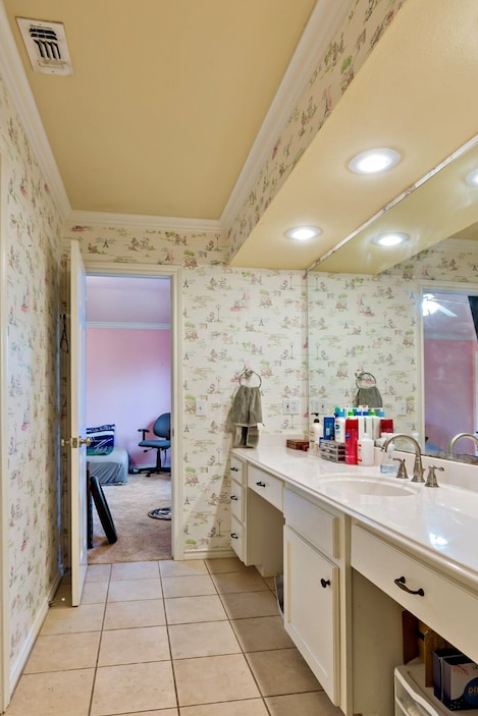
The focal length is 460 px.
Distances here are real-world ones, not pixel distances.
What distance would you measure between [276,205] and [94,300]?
14.4 feet

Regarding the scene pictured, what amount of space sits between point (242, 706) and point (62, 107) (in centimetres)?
255

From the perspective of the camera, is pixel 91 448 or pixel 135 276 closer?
pixel 135 276

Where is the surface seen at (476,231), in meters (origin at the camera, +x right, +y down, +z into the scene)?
(0.90, -0.48, 1.81)

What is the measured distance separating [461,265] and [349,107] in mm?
789

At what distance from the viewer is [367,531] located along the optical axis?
1.38 m

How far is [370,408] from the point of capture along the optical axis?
8.32ft

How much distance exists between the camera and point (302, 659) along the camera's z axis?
201cm

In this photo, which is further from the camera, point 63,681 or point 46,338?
point 46,338

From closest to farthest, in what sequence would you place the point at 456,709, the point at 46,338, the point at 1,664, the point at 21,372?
the point at 456,709, the point at 1,664, the point at 21,372, the point at 46,338

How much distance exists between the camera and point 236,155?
2.47 metres

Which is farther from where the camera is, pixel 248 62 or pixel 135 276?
pixel 135 276

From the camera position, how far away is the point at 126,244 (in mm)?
3249

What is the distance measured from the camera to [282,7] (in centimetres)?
156

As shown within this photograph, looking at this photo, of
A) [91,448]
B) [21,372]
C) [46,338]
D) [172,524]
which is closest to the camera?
[21,372]

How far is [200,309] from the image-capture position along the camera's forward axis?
3.27 metres

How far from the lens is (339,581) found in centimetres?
152

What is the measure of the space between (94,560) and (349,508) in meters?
2.38

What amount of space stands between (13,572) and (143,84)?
2050 mm

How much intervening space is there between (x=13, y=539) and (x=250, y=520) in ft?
4.52

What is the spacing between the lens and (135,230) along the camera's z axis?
129 inches

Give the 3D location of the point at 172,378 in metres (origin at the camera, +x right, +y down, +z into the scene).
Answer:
(-0.47, 0.15, 3.24)

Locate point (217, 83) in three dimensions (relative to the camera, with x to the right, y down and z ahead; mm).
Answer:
(-89, -1108, 1909)
